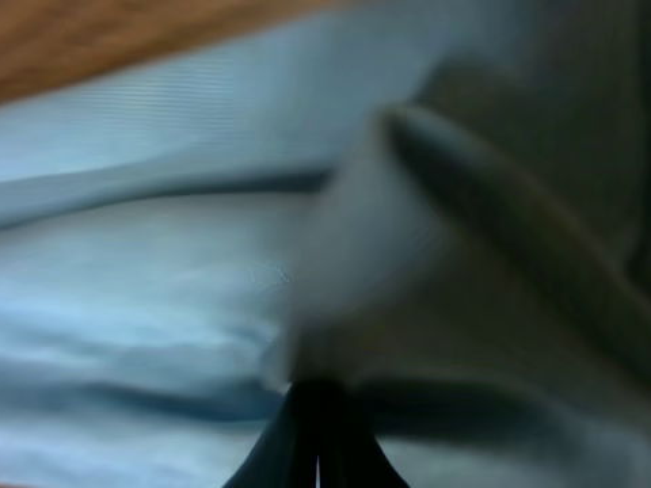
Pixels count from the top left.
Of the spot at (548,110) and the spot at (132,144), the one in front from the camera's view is the spot at (548,110).
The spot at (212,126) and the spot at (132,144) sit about 22 mm from each other.
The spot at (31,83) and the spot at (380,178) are 88 mm apart.
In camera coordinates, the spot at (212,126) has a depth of 94 mm.
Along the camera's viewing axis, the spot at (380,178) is 89 mm out.
